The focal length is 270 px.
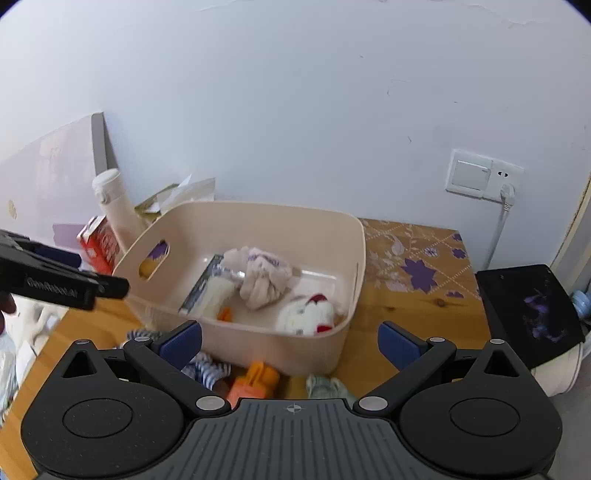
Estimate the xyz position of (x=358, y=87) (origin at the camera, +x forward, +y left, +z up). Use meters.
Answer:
(0.382, -0.115, 0.282)

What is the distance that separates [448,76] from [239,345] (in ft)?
1.592

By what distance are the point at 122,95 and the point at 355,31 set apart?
500mm

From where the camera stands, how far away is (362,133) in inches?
17.07

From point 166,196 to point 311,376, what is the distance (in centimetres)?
36.8

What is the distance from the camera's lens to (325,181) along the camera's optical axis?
0.514m

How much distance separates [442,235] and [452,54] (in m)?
0.338

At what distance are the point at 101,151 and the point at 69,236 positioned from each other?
334 mm

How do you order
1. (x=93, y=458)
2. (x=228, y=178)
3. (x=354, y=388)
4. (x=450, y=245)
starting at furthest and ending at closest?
(x=228, y=178)
(x=450, y=245)
(x=354, y=388)
(x=93, y=458)

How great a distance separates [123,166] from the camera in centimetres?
60.2

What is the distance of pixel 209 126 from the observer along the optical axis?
0.492 m

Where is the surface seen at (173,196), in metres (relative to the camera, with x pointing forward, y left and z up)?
(0.450, 0.194, 0.114)

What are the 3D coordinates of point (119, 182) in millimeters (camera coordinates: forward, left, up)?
(429, 299, 144)

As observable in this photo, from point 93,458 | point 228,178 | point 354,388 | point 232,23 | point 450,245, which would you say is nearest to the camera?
point 93,458

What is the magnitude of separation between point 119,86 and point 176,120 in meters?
0.186

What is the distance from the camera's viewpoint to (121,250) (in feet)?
1.471

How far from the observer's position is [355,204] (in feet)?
1.735

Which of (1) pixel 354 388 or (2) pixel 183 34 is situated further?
(2) pixel 183 34

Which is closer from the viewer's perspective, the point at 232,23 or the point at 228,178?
the point at 232,23

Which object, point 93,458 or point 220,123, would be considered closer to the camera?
point 93,458

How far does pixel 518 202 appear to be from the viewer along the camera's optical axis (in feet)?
1.331

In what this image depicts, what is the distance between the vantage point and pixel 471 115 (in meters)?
0.348

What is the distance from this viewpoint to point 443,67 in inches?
12.32
